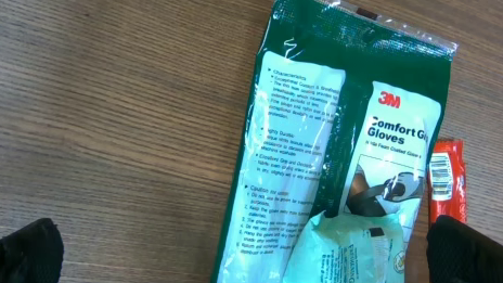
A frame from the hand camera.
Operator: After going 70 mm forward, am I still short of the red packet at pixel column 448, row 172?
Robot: Yes.
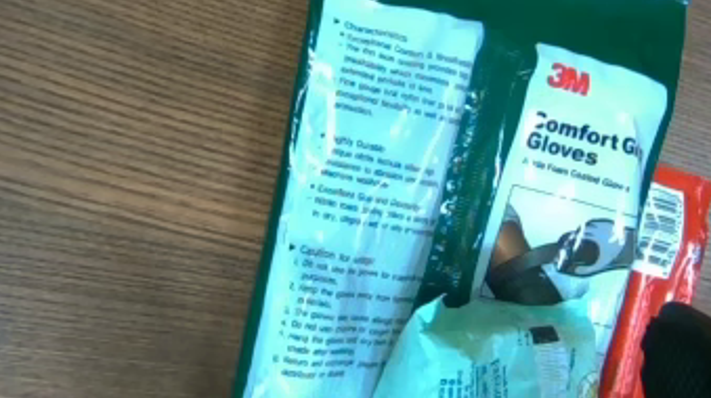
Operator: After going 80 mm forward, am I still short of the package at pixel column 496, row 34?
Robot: Yes.
